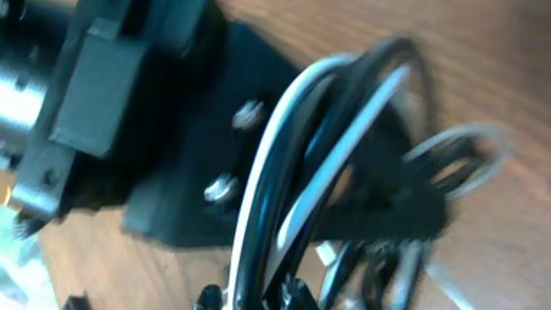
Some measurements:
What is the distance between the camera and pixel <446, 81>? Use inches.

about 13.5 in

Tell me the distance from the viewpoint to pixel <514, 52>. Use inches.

about 12.5 in

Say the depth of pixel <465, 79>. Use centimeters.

about 33.4 cm

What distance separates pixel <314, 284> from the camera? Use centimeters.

about 36.2 cm

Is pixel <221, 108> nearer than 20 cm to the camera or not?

yes

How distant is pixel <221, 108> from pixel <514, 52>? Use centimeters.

about 26.4 cm

